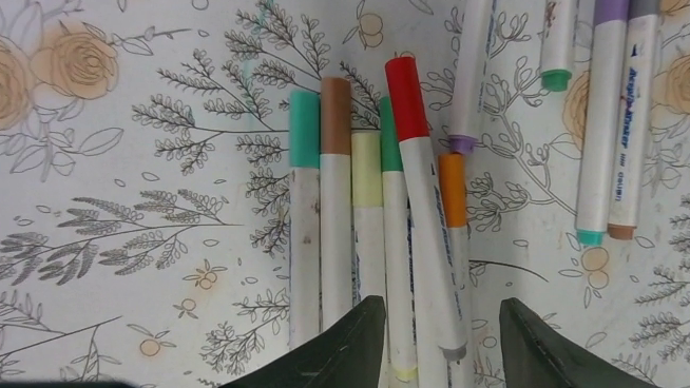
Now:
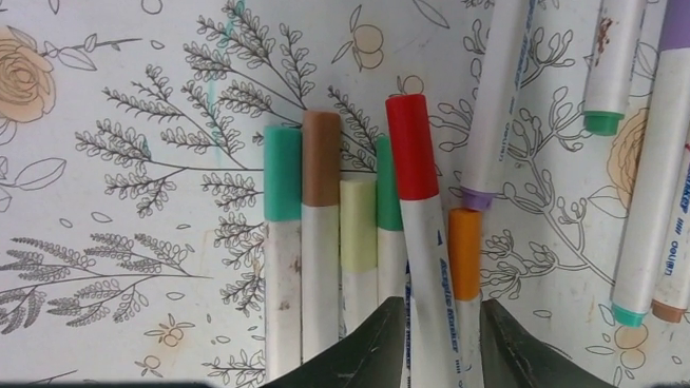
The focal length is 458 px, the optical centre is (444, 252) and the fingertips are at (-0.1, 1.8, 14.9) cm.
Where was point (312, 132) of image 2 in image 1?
[328, 92]
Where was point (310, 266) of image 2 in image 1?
[328, 204]
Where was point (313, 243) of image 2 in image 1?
[331, 184]
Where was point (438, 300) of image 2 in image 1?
[433, 222]
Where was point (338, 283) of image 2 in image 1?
[350, 221]
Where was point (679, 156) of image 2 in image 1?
[617, 104]
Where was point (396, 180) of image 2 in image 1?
[395, 128]
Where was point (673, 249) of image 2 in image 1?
[620, 178]
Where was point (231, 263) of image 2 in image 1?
[260, 211]
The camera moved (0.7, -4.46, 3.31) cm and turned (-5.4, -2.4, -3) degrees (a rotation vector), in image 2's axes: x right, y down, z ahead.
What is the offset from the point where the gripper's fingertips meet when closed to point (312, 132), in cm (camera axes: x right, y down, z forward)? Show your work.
Same point in image 1: (328, 92)
Lens distortion: small
Without the rotation = (328, 92) rotated by (5.4, 2.4, 3) degrees = (354, 38)
Parallax in y = 38 − 132 = -94 px
Pixels from centre = 38 − 252 = -214 px
Depth = (focal length × move down − pixels from centre × move ahead) ÷ parallax = (458 × (-4.46) − (-214) × 3.31) ÷ (-94) = (-2042.68 − (-708.34)) ÷ (-94) = -1334.34 ÷ (-94) = 14.2 cm
Right of the camera = (x − centre x) × depth ÷ focal length = (312 − 444) × 14.2 ÷ 458 = -4.1 cm
Down from the camera = (y − centre y) × depth ÷ focal length = (132 − 252) × 14.2 ÷ 458 = -3.7 cm
Offset = (right, down, depth) − fingertips = (-4.1, -3.7, 14.2) − (-0.1, 1.8, 14.9) = (-4.0, -5.5, -0.7) cm
Is that point where the fingertips would close? no
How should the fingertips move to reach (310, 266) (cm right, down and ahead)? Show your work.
Same point in image 1: (328, 204)
Lens distortion: small
Without the rotation = (328, 204) rotated by (5.4, 2.4, 3) degrees = (350, 155)
Parallax in y = 155 − 266 = -111 px
Pixels from centre = 155 − 252 = -97 px
Depth = (focal length × move down − pixels from centre × move ahead) ÷ parallax = (458 × (-4.46) − (-97) × 3.31) ÷ (-111) = (-2042.68 − (-321.07)) ÷ (-111) = -1721.61 ÷ (-111) = 15.5 cm
Right of the camera = (x − centre x) × depth ÷ focal length = (310 − 444) × 15.5 ÷ 458 = -4.5 cm
Down from the camera = (y − centre y) × depth ÷ focal length = (266 − 252) × 15.5 ÷ 458 = 0.5 cm
Offset = (right, down, depth) − fingertips = (-4.5, 0.5, 15.5) − (-0.1, 1.8, 14.9) = (-4.4, -1.3, 0.6) cm
Is that point where the fingertips would close? maybe
